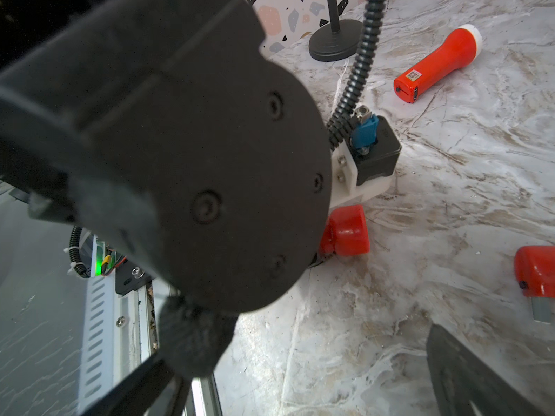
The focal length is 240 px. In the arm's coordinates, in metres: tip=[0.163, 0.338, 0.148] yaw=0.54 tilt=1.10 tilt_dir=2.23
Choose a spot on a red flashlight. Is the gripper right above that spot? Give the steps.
Red flashlight: at (455, 54)
Spot straight below the gripper: (349, 364)
Gap right in the image ≈ 0.179 m
Gap up in the image ≈ 0.328 m
Image right, in the arm's axes = (cos(yaw), sin(yaw)) = (cos(0.54), sin(0.54)) = (0.858, 0.514)
Image up, in the arm's axes = (-sin(yaw), cos(yaw)) = (-0.514, 0.858)
Move = gap right × image right + gap up × image up = 0.179 × (0.858, 0.514) + 0.328 × (-0.514, 0.858) = (-0.015, 0.373) m
Target = tip + move = (0.163, 0.338) + (-0.015, 0.373) = (0.148, 0.711) m
Distance to move = √((-0.015)² + 0.373²) = 0.373 m
Lined up (within 0.02 m)? 0.373 ≥ 0.02, so no
